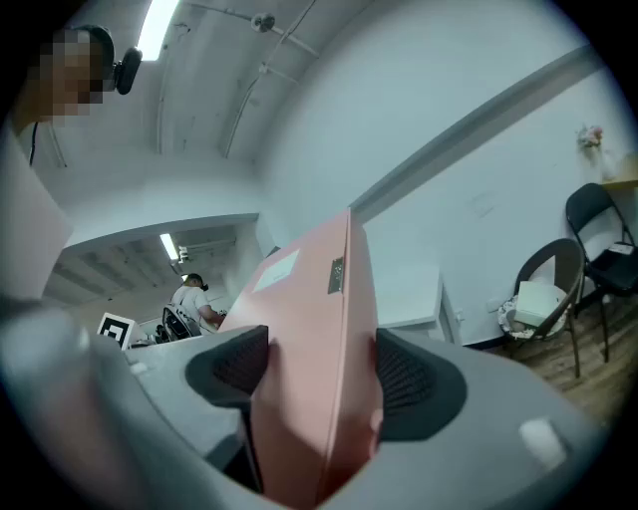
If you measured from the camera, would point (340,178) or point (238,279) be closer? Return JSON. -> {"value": "point (340,178)"}
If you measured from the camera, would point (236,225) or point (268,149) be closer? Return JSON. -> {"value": "point (268,149)"}
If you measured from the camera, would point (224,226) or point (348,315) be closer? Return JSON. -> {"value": "point (348,315)"}
